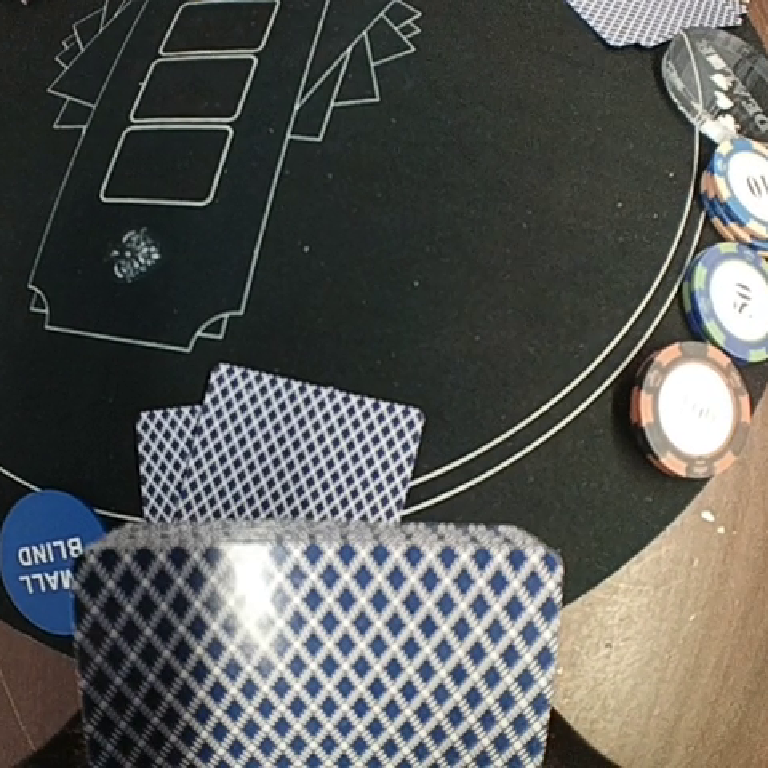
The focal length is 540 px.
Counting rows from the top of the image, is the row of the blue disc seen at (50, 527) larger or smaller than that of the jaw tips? The row number is smaller for the blue disc seen at (50, 527).
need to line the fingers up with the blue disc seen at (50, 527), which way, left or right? It's left for the blue disc seen at (50, 527).
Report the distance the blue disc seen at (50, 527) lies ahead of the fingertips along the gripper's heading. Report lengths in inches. Estimated 2.5 in.
